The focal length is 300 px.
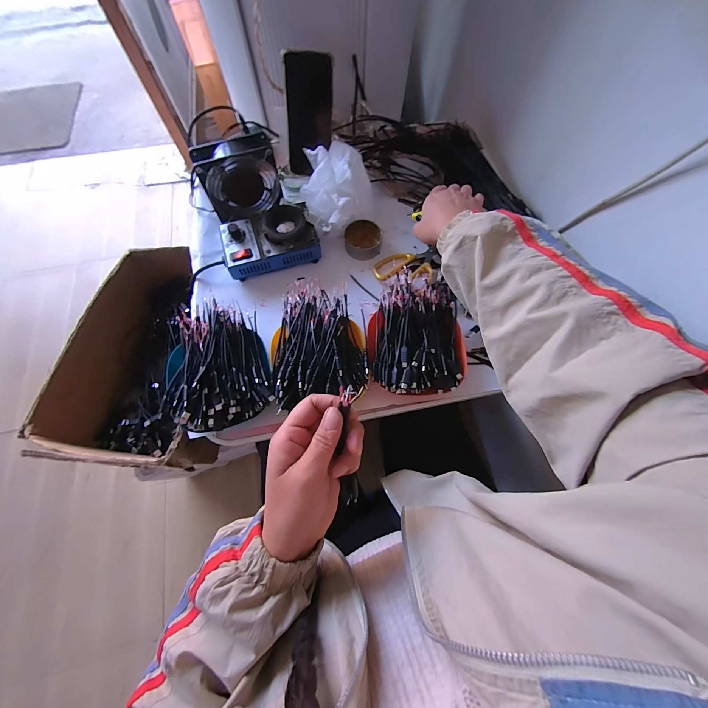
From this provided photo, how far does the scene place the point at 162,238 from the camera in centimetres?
119.7

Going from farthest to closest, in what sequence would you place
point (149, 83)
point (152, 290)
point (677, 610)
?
point (149, 83) → point (152, 290) → point (677, 610)

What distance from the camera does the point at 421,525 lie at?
280 mm

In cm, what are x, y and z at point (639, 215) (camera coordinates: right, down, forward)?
(35.1, -17.1, 37.4)

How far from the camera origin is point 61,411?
58.4 cm

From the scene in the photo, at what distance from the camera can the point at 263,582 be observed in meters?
0.233

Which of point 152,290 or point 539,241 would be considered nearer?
point 539,241

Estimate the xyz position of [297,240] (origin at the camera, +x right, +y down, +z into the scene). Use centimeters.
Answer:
(-9.0, -18.1, 48.7)

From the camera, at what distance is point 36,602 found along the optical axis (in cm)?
76.7

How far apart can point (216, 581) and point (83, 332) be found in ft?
2.062

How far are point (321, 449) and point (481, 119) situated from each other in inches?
28.90

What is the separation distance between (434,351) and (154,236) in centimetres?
126.9

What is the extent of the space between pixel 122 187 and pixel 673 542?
1.743 m

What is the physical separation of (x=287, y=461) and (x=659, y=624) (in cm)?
22.0

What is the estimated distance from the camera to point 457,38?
67.8 cm

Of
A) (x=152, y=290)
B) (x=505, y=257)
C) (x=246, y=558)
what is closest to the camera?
(x=246, y=558)

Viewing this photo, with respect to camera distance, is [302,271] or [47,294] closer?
[302,271]

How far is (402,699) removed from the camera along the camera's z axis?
0.607 ft

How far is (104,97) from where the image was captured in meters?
1.482

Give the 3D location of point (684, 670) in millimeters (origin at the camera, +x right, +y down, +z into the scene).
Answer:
(141, 135, 129)

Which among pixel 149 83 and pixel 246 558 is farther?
pixel 149 83

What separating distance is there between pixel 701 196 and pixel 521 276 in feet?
0.705

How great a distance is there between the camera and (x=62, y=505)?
0.840 m
